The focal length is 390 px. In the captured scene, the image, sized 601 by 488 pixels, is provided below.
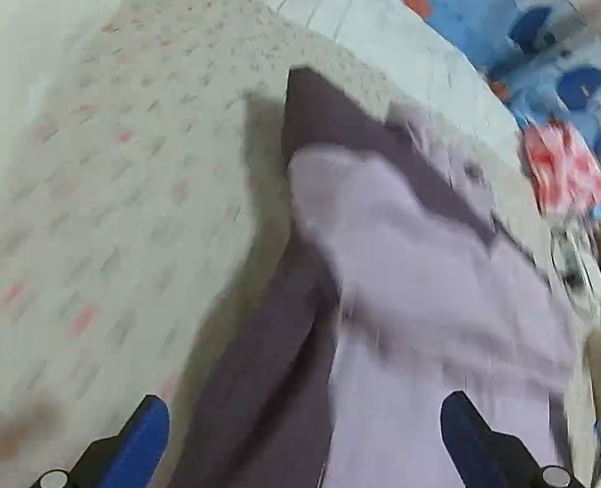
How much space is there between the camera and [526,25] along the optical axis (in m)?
0.958

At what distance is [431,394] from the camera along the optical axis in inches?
11.72

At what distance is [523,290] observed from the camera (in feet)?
1.361

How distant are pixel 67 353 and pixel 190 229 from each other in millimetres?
130

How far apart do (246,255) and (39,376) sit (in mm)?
175

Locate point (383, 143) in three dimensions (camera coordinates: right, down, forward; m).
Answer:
(0.081, -0.100, 0.374)

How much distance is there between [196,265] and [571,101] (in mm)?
1302

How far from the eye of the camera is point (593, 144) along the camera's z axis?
4.037ft

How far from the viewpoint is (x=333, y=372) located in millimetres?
246

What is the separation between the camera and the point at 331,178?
31.2 centimetres

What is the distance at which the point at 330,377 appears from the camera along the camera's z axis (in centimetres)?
24.1

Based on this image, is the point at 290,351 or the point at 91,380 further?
the point at 290,351

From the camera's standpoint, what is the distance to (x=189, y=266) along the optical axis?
260mm

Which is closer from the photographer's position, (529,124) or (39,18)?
(39,18)

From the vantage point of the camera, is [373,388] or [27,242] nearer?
[27,242]

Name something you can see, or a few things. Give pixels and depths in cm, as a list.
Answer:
- bed (5, 176): 17.7 cm

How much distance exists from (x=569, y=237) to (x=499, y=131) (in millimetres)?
394

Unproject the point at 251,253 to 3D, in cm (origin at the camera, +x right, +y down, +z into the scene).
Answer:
(-3.7, 0.7, 29.9)
